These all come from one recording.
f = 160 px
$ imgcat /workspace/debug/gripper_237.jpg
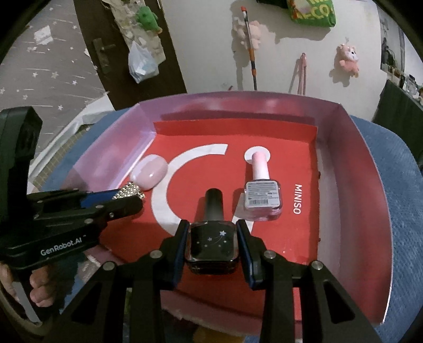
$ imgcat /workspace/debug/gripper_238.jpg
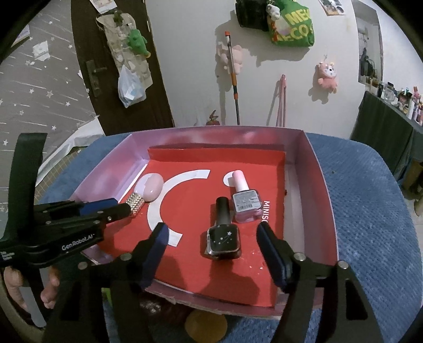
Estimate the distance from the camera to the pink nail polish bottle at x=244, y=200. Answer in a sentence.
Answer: Seen from the camera, the pink nail polish bottle at x=244, y=200 lies at a depth of 18.9 cm.
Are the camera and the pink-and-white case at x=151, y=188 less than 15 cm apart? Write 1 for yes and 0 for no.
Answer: 0
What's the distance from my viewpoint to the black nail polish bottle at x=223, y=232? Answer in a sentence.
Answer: The camera depth at the black nail polish bottle at x=223, y=232 is 16.3 cm.
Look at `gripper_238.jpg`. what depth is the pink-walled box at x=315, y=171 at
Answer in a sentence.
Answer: Along the camera's viewing axis, the pink-walled box at x=315, y=171 is 15.5 cm out.
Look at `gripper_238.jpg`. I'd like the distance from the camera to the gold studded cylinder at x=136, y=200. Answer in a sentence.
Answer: Relative to the camera, the gold studded cylinder at x=136, y=200 sits at a depth of 22.1 cm.
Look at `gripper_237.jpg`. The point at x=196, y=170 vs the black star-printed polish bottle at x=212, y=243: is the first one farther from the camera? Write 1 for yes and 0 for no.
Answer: 1
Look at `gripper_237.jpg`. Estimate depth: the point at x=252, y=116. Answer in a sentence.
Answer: Looking through the camera, the point at x=252, y=116 is about 20.1 cm away.
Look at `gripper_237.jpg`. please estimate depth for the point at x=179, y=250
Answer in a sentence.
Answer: From the lens, the point at x=179, y=250 is about 8.5 cm away.
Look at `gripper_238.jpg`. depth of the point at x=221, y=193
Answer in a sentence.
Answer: Looking through the camera, the point at x=221, y=193 is about 23.3 cm away.
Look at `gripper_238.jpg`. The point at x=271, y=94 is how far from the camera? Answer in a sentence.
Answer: Measured from the camera, the point at x=271, y=94 is 111.9 cm away.
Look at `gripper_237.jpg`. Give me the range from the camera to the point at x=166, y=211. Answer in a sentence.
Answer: Looking through the camera, the point at x=166, y=211 is about 17.3 cm away.
